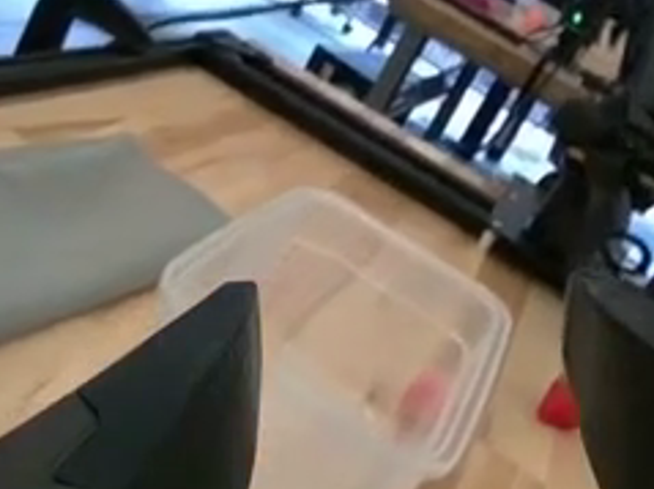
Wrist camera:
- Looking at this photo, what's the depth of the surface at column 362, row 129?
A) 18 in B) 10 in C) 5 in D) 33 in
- D) 33 in
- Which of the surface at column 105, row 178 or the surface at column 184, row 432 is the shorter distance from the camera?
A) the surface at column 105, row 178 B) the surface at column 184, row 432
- B) the surface at column 184, row 432
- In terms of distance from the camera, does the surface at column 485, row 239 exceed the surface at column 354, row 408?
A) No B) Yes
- B) Yes
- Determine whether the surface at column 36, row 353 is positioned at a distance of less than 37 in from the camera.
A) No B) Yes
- B) Yes
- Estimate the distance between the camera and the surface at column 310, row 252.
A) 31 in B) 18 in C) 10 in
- B) 18 in
